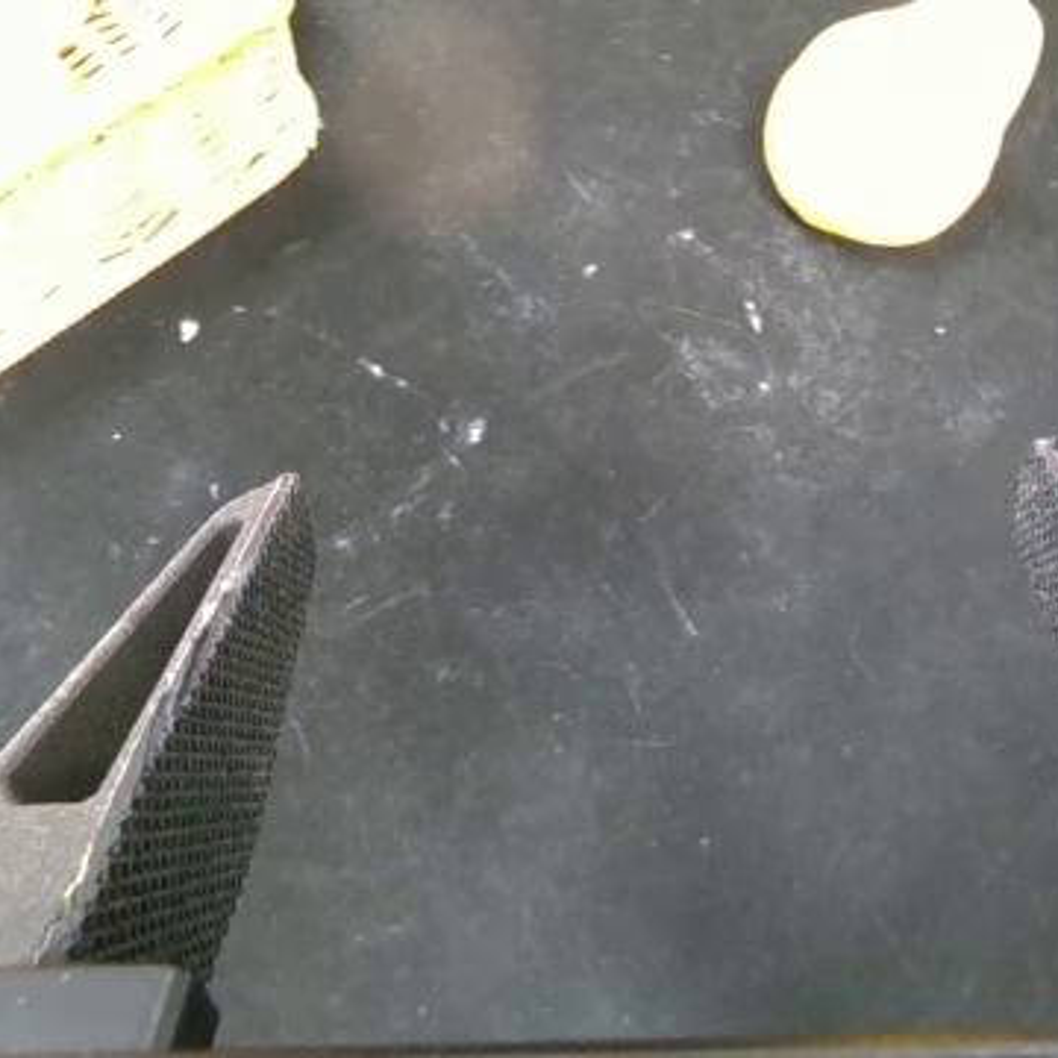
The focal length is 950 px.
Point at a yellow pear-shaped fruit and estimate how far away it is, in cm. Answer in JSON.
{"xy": [903, 86], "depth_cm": 29.5}
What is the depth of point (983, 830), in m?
0.275
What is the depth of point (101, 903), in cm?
6.8
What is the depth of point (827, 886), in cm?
26.4
